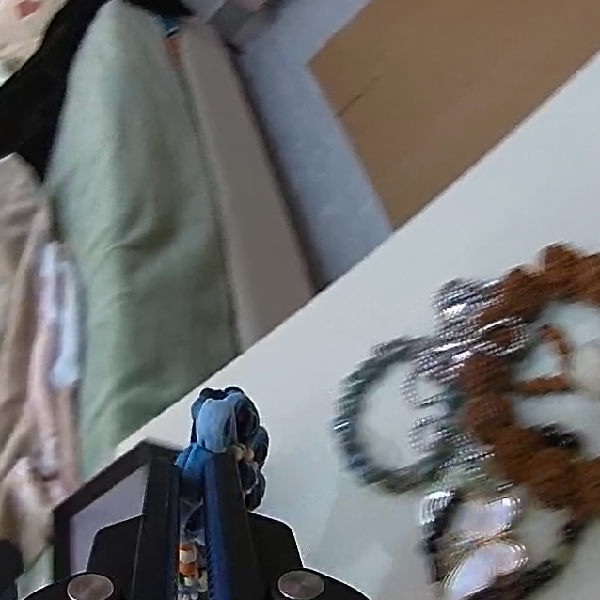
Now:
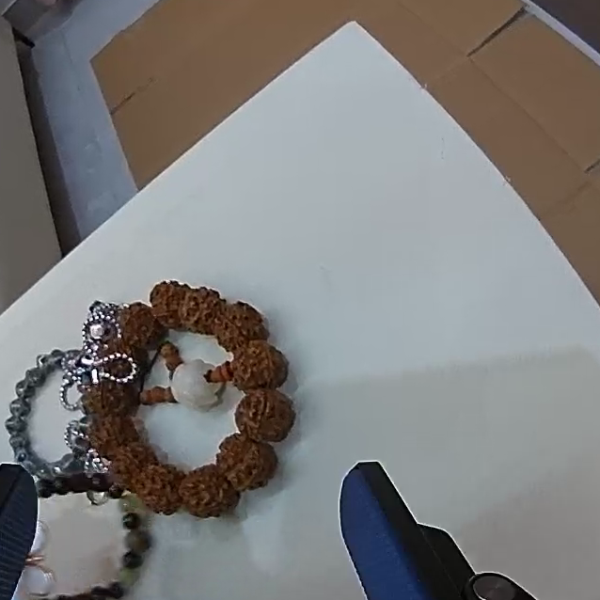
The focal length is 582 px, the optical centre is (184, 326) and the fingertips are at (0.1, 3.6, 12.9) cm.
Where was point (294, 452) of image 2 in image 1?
out of view
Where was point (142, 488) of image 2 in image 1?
[532, 476]
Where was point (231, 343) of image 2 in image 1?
out of view
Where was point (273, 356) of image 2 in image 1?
out of view
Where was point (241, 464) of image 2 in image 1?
out of view
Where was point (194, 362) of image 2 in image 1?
[589, 343]
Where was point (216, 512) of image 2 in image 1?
out of view
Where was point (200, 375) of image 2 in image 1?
out of view
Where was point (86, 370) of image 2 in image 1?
[443, 356]
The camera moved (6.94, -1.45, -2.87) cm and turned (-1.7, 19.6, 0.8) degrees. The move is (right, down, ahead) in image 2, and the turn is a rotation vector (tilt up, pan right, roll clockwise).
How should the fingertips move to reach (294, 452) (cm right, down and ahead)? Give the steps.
Match in image 1: out of view, so can't triangulate
Depth by eye ≈ 19.3 cm
Right of the camera = (x - centre x) · depth / focal length = (294 - 184) · 19.3 / 582 = 3.6 cm
Down from the camera = (y - centre y) · depth / focal length = (452 - 326) · 19.3 / 582 = 4.2 cm
Offset = (right, down, depth) - fingertips = (3.6, 4.2, 19.3) - (0.1, 3.6, 12.9) = (3.5, 0.6, 6.4) cm
Is that point where the fingertips would close? no
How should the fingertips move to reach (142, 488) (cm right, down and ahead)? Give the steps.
Match in image 1: (532, 476)
Lens distortion: too large to triangulate
Depth by eye ≈ 20.5 cm
Right of the camera ≈ -1.5 cm
Down from the camera ≈ 5.9 cm
Offset = (right, down, depth) - fingertips = (-1.5, 5.9, 20.5) - (0.1, 3.6, 12.9) = (-1.6, 2.3, 7.6) cm
Is that point where the fingertips would close? no
